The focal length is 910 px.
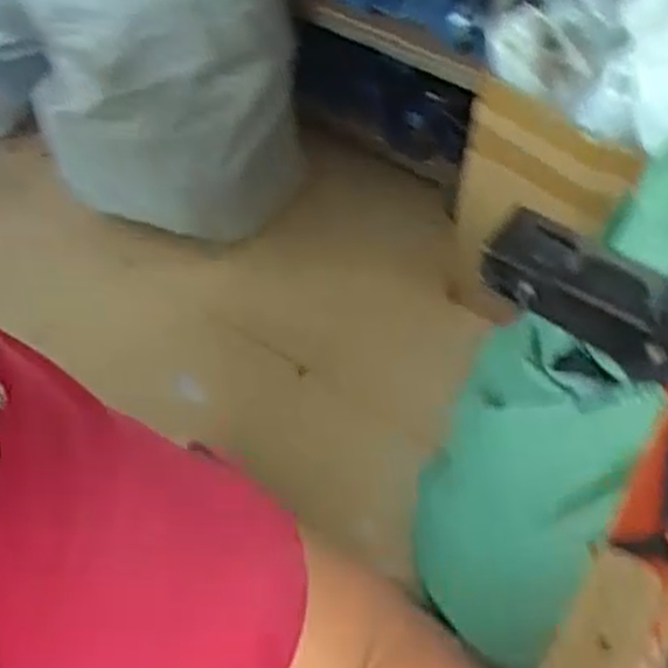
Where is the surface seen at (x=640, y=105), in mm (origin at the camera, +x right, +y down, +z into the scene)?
(475, -353, 1371)

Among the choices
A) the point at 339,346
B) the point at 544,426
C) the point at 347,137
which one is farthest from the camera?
the point at 347,137

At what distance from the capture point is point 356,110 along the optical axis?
1.922 m

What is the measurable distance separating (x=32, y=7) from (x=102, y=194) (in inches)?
15.65

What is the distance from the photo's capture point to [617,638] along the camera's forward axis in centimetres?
47.8

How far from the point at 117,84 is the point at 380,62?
1.707 ft

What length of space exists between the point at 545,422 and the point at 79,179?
1.128 metres

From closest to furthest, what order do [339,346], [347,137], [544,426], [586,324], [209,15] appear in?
[586,324]
[544,426]
[209,15]
[339,346]
[347,137]

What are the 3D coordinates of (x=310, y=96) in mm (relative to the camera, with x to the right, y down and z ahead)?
(-52, -515, 1945)

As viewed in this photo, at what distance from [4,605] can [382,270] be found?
1667mm

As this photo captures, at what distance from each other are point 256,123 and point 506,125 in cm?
53.1

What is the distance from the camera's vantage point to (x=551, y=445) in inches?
44.73

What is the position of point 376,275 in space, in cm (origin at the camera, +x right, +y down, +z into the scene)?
(8.7, -12.1, 184.6)

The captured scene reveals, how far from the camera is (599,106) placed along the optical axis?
140.8 cm

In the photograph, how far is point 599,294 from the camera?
72.9 cm

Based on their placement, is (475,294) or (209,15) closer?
(209,15)

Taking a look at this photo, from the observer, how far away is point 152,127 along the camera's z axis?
176.4cm

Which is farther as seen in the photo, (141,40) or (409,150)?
(409,150)

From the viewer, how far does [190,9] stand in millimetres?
1616

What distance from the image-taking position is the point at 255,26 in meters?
1.639

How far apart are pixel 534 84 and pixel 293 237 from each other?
0.600 m

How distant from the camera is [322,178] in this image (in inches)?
81.52

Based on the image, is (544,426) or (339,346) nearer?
(544,426)
